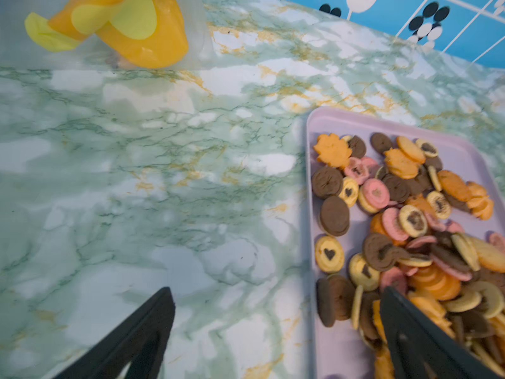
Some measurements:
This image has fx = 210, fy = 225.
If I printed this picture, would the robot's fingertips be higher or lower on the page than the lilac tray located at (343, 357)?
higher
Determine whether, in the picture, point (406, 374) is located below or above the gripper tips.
below
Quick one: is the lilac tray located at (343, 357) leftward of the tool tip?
no
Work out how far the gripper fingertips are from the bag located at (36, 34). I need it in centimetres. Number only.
23.6
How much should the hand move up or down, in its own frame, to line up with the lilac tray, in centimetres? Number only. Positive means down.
10.9
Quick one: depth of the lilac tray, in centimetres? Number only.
17.0
